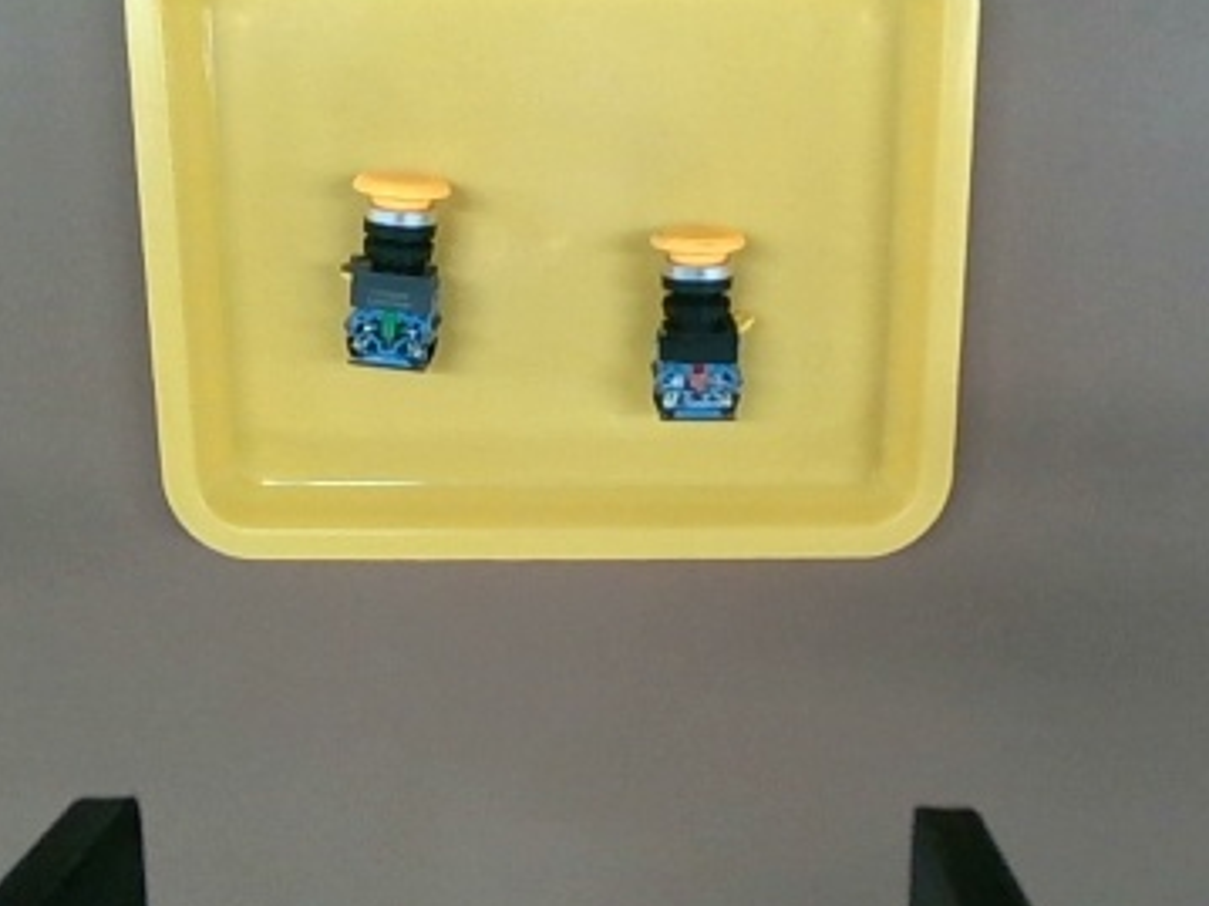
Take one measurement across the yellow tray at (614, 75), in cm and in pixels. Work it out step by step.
Real size ≈ 33.3 cm
Opposite edges: (143, 234), (964, 234)
Apparent size = 964 - 143 = 821 px
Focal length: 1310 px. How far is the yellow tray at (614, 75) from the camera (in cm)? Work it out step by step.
Distance from the camera = focal length * real size / apparent size = 1310 * 33.3 / 821 = 53.1 cm
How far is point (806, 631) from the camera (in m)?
0.592
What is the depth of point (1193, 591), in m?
0.589
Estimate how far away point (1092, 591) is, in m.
0.589
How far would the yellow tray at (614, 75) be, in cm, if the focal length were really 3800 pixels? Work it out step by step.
Distance from the camera = focal length * real size / apparent size = 3800 * 33.3 / 821 = 154.1 cm
